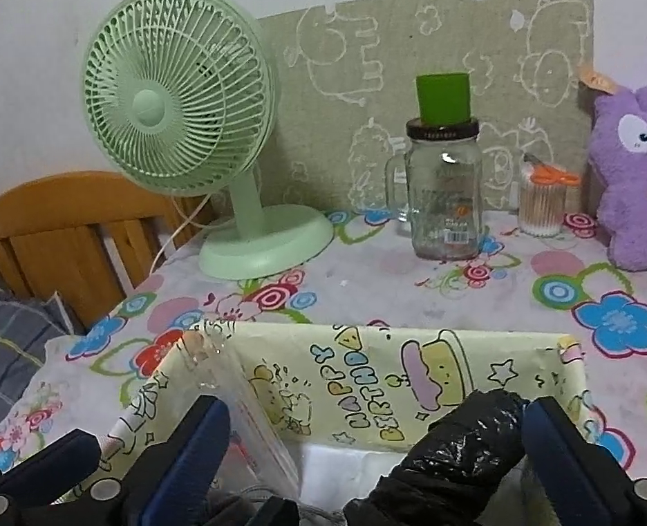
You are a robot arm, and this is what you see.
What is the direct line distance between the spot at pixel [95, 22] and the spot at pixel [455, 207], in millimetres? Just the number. 648
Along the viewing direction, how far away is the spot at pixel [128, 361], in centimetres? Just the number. 37.1
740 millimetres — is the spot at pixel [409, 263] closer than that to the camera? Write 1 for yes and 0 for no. 1
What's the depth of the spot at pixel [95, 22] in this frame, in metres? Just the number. 0.558
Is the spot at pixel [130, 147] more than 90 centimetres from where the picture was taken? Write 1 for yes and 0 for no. 0
